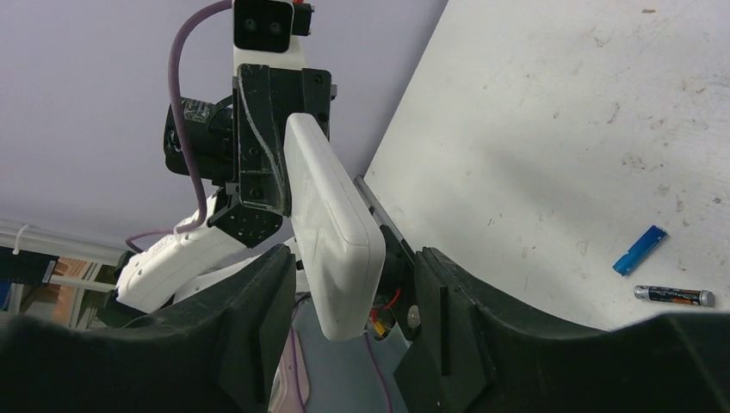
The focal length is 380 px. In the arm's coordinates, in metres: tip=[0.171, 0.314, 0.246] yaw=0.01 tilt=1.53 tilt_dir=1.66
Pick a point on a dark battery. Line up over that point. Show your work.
Dark battery: pixel (693, 297)
Going straight down, the gripper lands at: (354, 251)
Error right in the image ≈ 0.023 m
Error up in the image ≈ 0.016 m, after correcting for the viewing angle (in raw pixels, the point is below the landing spot)
Image right, in the arm's axes = (cos(yaw), sin(yaw)) = (cos(0.01), sin(0.01)) = (1.000, 0.010)
Image up, in the arm's axes = (-sin(yaw), cos(yaw)) = (-0.010, 1.000)
Move = error right × image right + error up × image up = 0.023 × (1.000, 0.010) + 0.016 × (-0.010, 1.000) = (0.023, 0.016) m
New position = tip + move = (0.171, 0.314) + (0.023, 0.016) = (0.194, 0.330) m
Distance to move = √(0.023² + 0.016²) = 0.028 m
Lined up already (within 0.02 m)? 0.028 ≥ 0.02, so no
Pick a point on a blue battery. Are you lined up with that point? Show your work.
Blue battery: pixel (655, 234)
Going straight down, the gripper lands at: (354, 251)
Error right in the image ≈ 0.020 m
Error up in the image ≈ 0.064 m
Image right, in the arm's axes = (cos(yaw), sin(yaw)) = (cos(0.01), sin(0.01)) = (1.000, 0.010)
Image up, in the arm's axes = (-sin(yaw), cos(yaw)) = (-0.010, 1.000)
Move = error right × image right + error up × image up = 0.020 × (1.000, 0.010) + 0.064 × (-0.010, 1.000) = (0.019, 0.064) m
New position = tip + move = (0.171, 0.314) + (0.019, 0.064) = (0.190, 0.378) m
Distance to move = √(0.019² + 0.064²) = 0.067 m
Lined up (within 0.02 m)? 0.067 ≥ 0.02, so no
